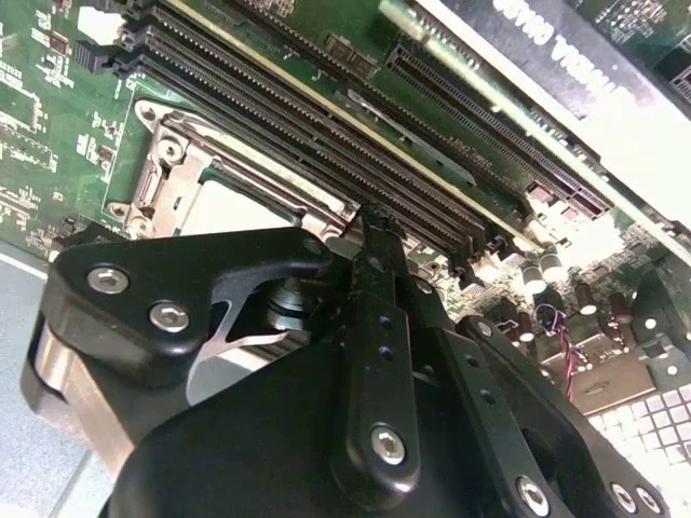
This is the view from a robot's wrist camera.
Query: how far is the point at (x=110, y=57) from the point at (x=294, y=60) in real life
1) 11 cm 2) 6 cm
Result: 2
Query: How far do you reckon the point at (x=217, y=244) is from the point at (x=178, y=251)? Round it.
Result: 1 cm
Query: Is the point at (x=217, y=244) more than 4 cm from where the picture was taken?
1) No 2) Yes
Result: 2
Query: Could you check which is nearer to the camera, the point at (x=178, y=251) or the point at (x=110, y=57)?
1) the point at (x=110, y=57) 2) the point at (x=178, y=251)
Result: 2
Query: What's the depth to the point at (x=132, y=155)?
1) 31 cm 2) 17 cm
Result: 2
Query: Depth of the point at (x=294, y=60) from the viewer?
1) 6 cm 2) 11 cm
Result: 2
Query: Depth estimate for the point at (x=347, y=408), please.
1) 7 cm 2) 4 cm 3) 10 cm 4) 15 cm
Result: 1
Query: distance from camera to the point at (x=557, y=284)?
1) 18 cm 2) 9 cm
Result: 1
